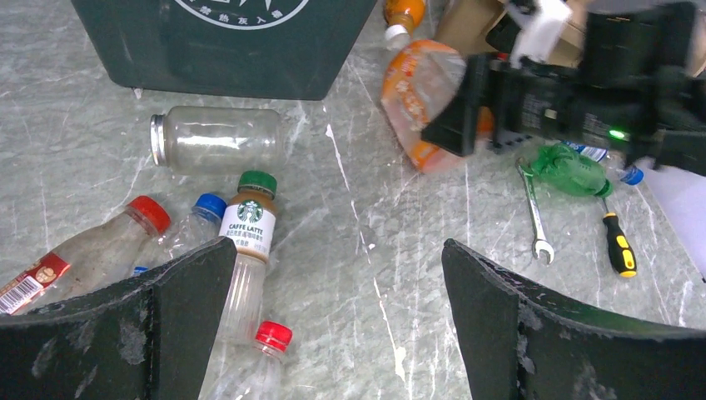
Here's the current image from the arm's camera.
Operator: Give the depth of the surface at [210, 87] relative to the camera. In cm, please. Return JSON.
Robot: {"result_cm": 43.2}
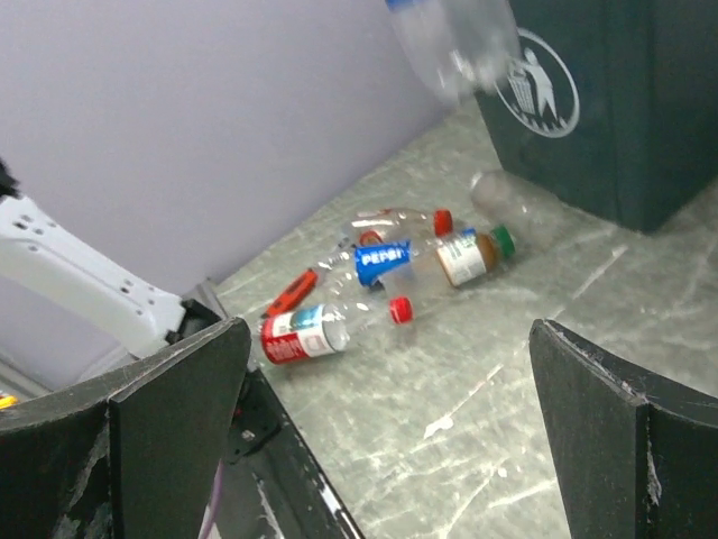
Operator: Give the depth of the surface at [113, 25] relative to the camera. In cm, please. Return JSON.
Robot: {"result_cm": 66.9}
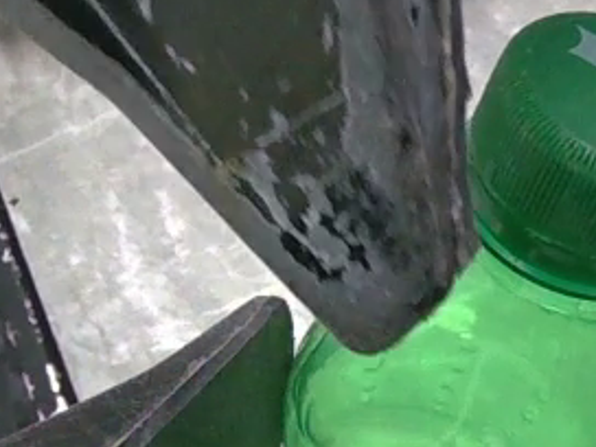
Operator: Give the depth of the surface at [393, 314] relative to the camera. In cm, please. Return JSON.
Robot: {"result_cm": 7.3}
